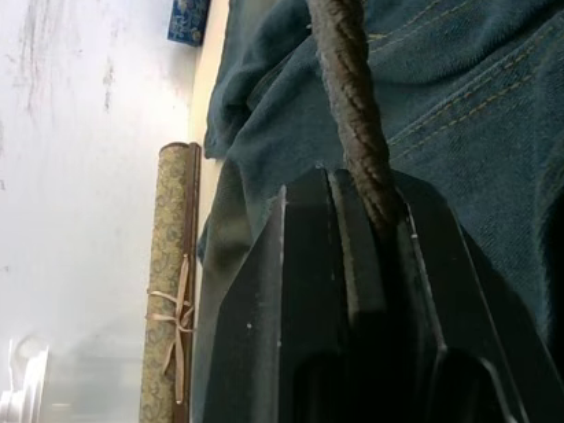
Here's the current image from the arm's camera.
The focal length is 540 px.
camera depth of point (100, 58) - 671 millimeters
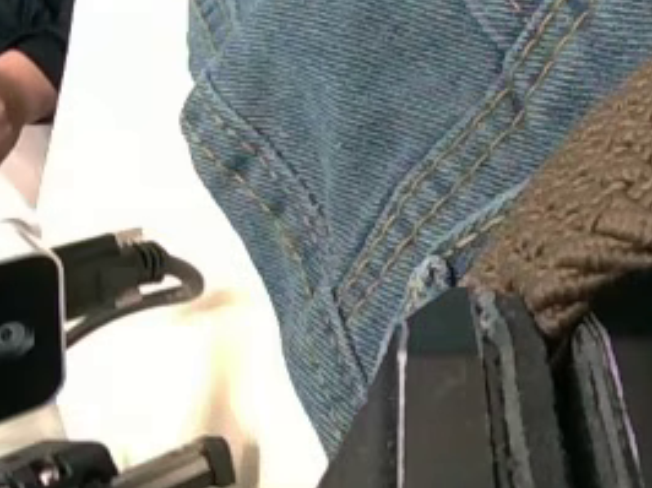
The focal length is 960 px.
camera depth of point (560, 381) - 78 millimeters
